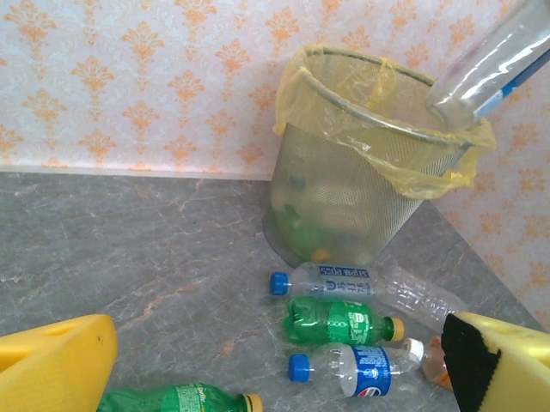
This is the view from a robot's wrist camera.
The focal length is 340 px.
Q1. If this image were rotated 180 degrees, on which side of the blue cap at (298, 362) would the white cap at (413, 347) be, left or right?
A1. left

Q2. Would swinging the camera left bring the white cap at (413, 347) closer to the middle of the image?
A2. no

